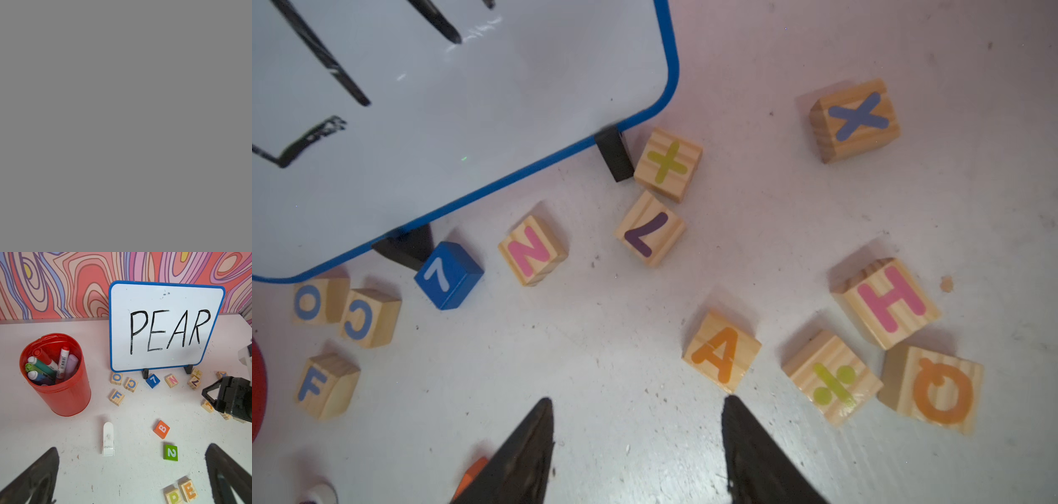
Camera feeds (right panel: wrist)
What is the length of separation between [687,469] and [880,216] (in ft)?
0.567

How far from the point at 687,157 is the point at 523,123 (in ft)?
0.303

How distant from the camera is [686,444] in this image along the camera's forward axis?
16.5cm

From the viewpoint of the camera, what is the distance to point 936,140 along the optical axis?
156mm

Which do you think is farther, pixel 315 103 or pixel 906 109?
pixel 906 109

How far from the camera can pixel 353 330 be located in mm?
197

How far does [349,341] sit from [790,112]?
1.124 ft

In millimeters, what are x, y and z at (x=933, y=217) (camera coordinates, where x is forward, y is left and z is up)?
(153, -157, 17)

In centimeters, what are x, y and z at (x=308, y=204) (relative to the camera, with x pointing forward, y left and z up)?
(16.3, 19.4, 2.5)

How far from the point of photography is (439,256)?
189mm

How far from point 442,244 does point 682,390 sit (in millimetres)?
180

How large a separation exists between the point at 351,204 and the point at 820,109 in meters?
0.277

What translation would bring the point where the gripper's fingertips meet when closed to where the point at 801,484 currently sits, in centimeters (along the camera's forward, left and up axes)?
(-3.4, -3.4, 0.4)

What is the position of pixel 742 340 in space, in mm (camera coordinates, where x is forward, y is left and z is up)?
(151, -52, -44)

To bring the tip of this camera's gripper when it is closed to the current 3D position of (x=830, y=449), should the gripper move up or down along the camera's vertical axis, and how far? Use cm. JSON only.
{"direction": "down", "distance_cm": 4.8}

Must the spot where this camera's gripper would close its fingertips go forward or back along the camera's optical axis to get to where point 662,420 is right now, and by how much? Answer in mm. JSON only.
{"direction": "forward", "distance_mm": 73}

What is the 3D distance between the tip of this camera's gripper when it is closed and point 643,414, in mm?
86

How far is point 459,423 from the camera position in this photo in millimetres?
191

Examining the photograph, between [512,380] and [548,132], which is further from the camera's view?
[512,380]

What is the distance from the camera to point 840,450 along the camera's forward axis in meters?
0.151

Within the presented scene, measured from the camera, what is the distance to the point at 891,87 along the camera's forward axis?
0.532ft

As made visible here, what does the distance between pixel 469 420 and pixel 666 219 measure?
18.2cm

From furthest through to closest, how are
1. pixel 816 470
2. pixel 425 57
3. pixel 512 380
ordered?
pixel 512 380
pixel 816 470
pixel 425 57

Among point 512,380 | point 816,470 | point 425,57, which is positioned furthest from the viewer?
point 512,380

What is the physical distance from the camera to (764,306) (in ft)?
0.536

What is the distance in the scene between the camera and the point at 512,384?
0.614ft

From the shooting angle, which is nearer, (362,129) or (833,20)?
(362,129)
